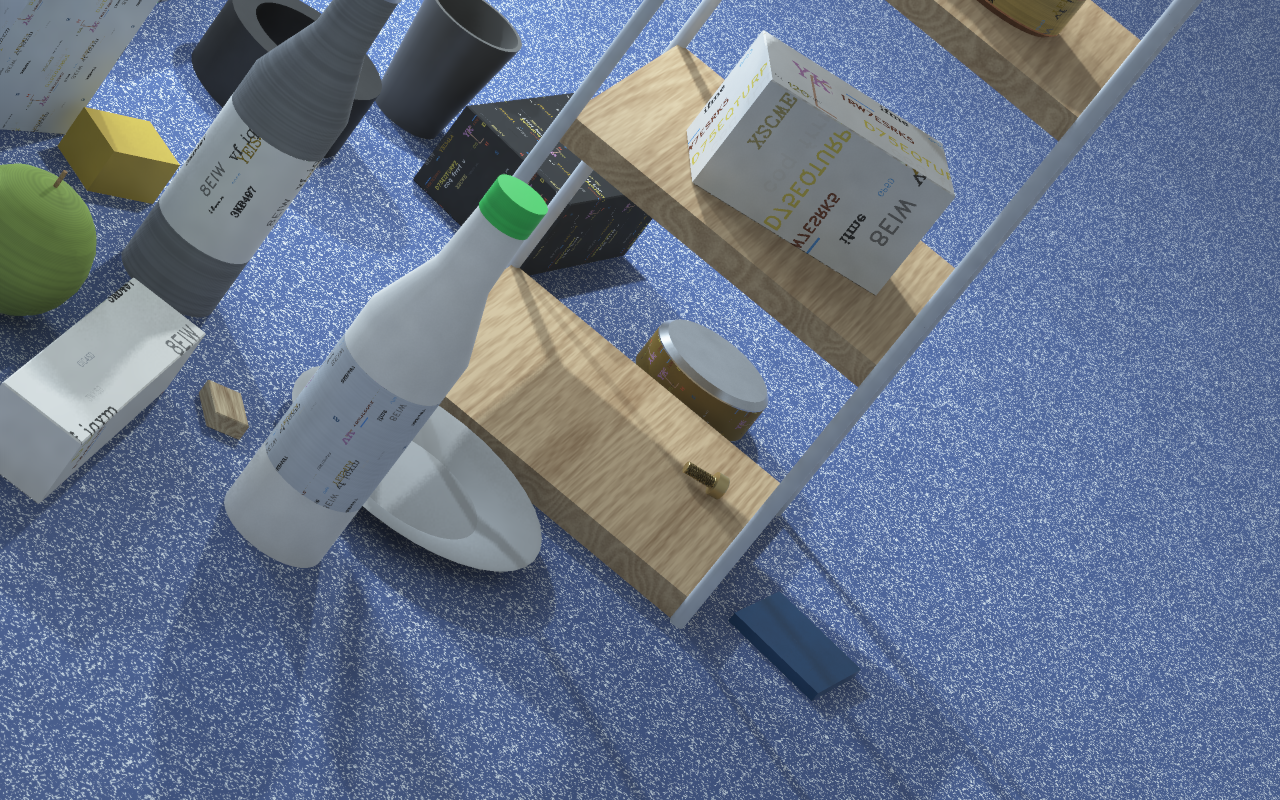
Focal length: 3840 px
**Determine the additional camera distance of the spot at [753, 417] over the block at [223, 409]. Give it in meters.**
0.39

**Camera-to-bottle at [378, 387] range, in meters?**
1.92

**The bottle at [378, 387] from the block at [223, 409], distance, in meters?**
0.15

